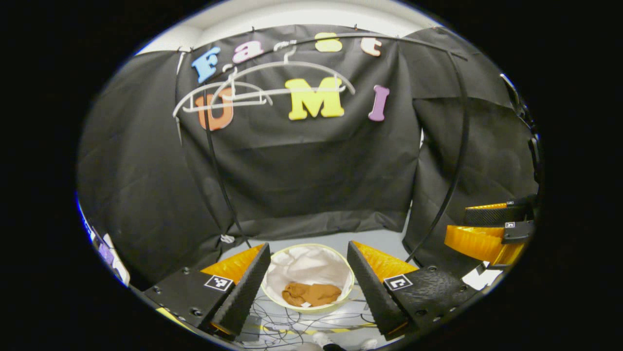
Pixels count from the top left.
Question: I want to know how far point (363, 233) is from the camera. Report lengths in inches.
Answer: 47.4 inches

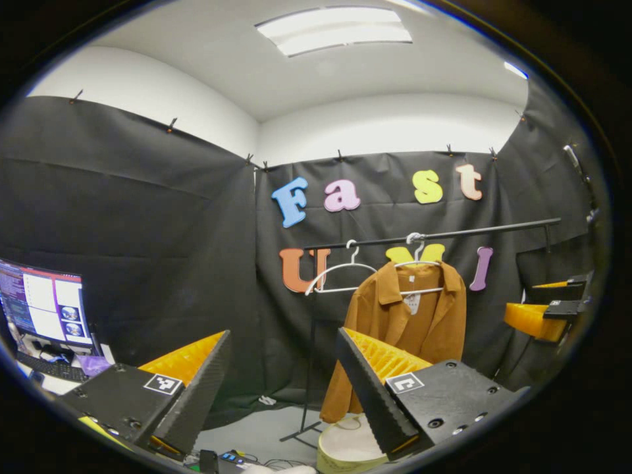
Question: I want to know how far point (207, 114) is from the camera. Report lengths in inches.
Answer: 58.6 inches

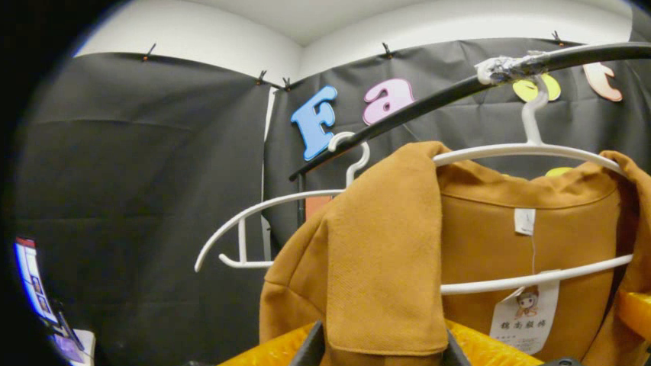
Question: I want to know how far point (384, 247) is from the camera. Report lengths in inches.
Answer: 3.9 inches

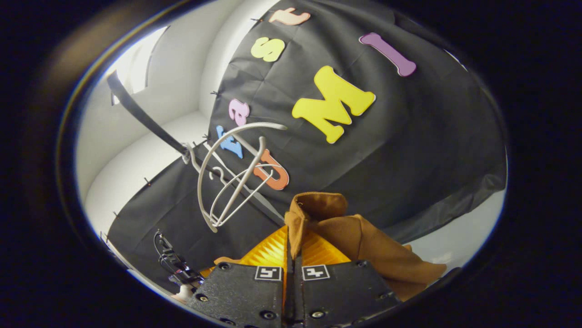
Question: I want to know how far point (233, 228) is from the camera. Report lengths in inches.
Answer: 41.6 inches

